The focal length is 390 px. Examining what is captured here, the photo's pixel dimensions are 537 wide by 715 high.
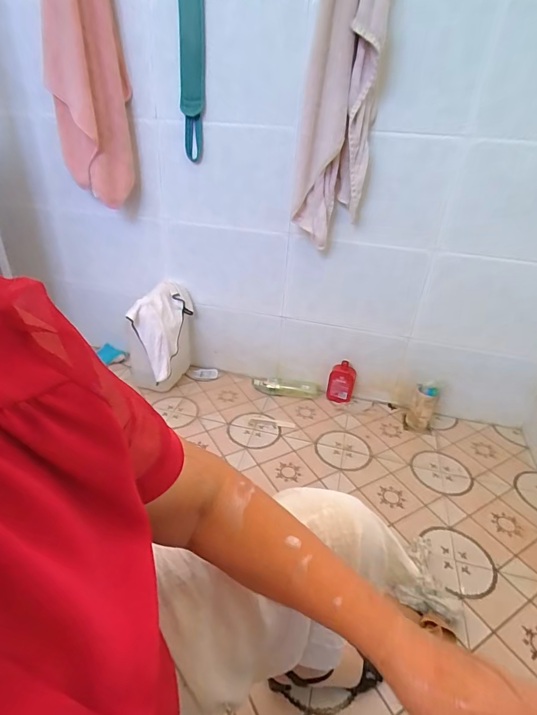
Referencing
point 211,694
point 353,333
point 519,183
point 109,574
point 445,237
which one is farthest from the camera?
point 353,333

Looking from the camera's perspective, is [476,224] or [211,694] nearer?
[211,694]

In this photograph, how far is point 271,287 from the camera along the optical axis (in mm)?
1347

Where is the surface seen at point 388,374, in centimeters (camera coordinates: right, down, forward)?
(41.9, 6.0, 138.2)

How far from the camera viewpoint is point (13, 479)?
19.8 cm

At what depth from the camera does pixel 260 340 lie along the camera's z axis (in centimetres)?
147.1

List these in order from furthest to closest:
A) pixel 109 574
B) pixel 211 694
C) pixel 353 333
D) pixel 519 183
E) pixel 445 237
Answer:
1. pixel 353 333
2. pixel 445 237
3. pixel 519 183
4. pixel 211 694
5. pixel 109 574

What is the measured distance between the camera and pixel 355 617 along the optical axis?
0.31 m

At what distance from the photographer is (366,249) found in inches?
47.44

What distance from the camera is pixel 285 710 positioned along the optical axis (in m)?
0.68

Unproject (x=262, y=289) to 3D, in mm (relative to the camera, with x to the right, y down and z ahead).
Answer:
(-23, -234, 1363)

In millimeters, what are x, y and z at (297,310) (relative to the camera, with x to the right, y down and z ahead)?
(101, -163, 1372)

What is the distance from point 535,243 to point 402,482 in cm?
76.3

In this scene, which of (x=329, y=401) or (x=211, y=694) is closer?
(x=211, y=694)

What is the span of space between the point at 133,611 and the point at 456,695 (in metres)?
0.24

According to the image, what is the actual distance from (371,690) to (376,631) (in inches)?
21.85

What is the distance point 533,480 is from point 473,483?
179mm

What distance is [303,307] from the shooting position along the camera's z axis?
4.455 ft

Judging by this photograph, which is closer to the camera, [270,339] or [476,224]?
[476,224]

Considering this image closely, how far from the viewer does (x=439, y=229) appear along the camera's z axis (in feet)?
3.72

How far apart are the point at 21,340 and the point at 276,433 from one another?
1097mm

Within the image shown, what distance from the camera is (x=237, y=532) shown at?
34.6 centimetres

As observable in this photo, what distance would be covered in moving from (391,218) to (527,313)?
0.49 metres
